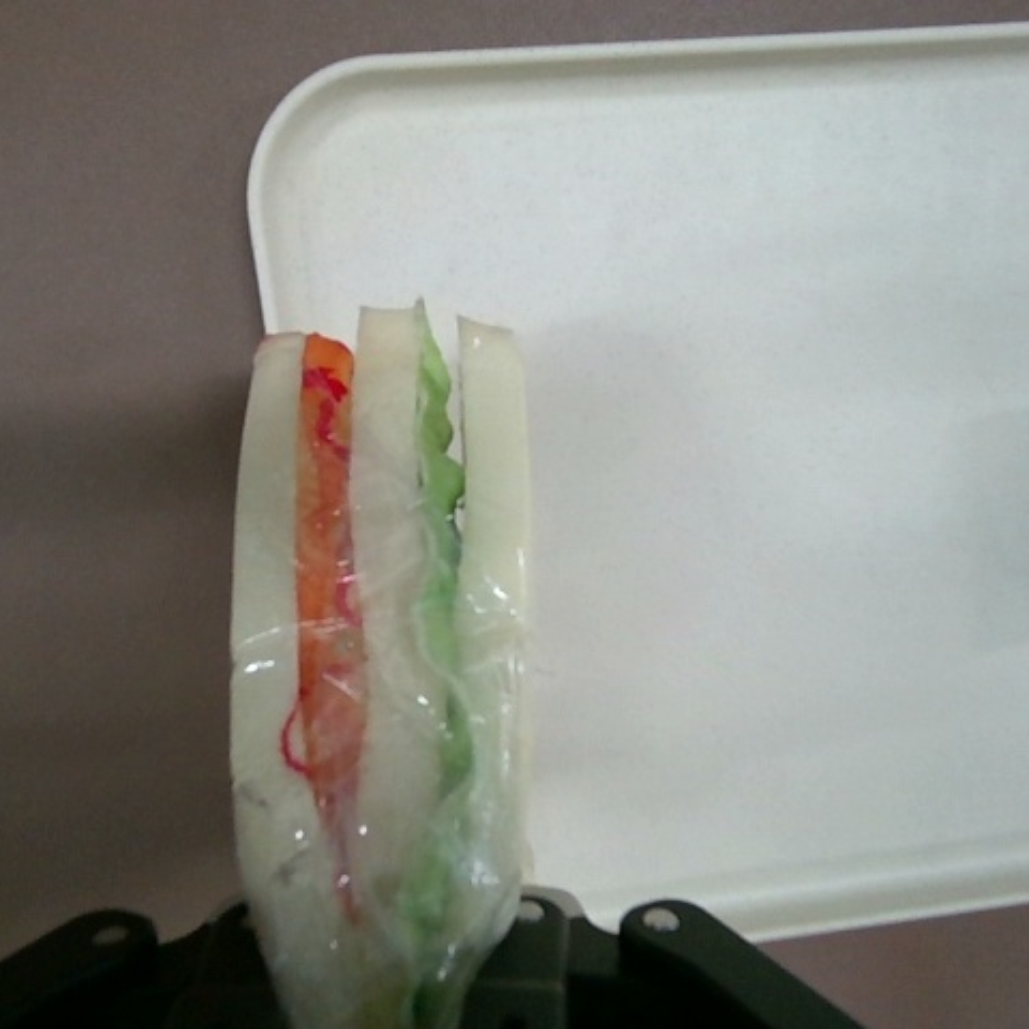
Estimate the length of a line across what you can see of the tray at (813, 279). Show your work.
True span ≈ 27.2 cm
Edges: (721, 41), (768, 938)
Apparent span = √((768 - 721)² + (938 - 41)²) = 898 px
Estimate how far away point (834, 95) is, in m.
0.217
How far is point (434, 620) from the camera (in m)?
0.113
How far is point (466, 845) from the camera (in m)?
0.101
